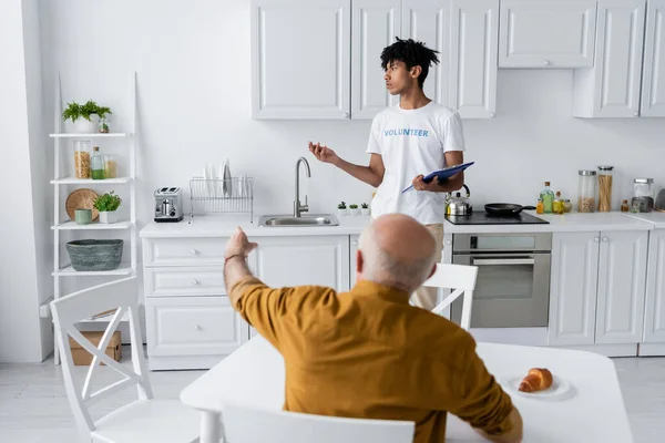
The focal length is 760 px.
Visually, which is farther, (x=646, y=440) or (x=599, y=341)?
(x=599, y=341)

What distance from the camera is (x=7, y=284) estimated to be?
14.5ft

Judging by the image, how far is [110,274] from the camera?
4.42m

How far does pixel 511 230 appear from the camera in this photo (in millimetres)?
4273

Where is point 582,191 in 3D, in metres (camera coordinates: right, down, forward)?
(1.58, -0.19, 4.77)

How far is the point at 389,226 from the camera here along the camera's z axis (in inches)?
62.9

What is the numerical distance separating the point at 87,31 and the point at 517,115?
2684 millimetres

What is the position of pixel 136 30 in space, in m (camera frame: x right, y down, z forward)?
(-1.17, -1.15, 4.53)

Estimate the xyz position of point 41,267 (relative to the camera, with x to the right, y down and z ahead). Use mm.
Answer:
(-1731, 274, 4492)

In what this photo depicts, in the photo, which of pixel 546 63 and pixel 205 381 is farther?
pixel 546 63

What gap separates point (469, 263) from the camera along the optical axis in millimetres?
4270

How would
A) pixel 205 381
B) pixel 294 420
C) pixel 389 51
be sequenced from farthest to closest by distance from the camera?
pixel 389 51 → pixel 205 381 → pixel 294 420

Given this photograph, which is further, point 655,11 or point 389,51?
point 655,11

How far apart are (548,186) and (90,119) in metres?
2.83

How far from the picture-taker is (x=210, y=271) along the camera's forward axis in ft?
14.0

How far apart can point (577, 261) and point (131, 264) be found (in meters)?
2.66

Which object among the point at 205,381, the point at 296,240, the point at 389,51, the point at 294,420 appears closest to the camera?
the point at 294,420

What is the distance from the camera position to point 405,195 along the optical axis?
3.49 meters

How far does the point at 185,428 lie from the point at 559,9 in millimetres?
3194

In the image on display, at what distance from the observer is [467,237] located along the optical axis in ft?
14.0

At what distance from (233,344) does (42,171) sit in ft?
5.12

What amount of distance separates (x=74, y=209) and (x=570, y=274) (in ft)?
9.80

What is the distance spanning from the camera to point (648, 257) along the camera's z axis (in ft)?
14.4
